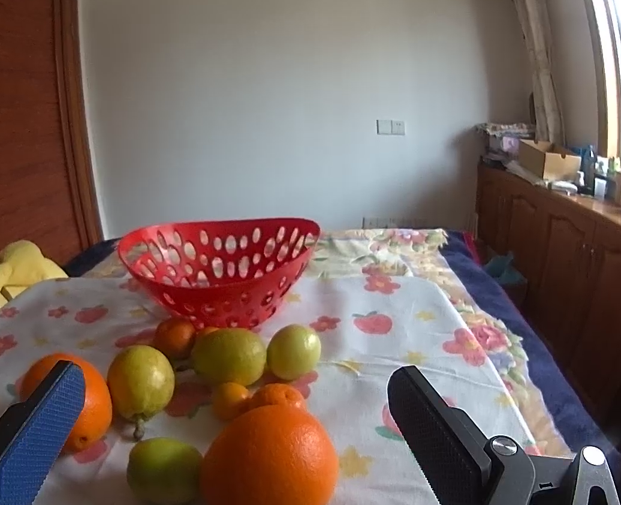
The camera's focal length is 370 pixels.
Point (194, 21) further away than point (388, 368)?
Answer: yes
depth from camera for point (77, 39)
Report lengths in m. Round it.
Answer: 1.8 m
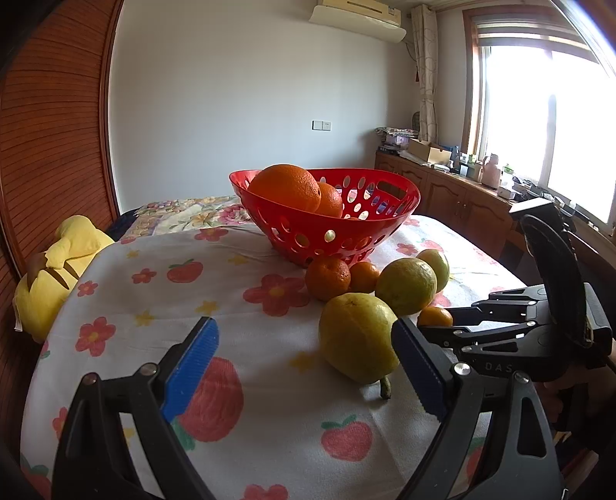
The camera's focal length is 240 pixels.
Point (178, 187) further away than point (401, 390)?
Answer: yes
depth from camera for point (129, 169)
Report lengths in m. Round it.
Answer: 1.6 m
